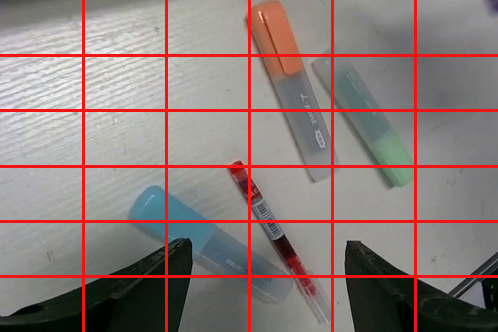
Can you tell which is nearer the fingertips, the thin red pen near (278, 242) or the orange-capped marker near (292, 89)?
The thin red pen

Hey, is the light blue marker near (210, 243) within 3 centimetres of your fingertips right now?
No

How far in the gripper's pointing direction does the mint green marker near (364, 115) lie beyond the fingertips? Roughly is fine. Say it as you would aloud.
Thirteen centimetres

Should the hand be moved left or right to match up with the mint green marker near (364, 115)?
Right

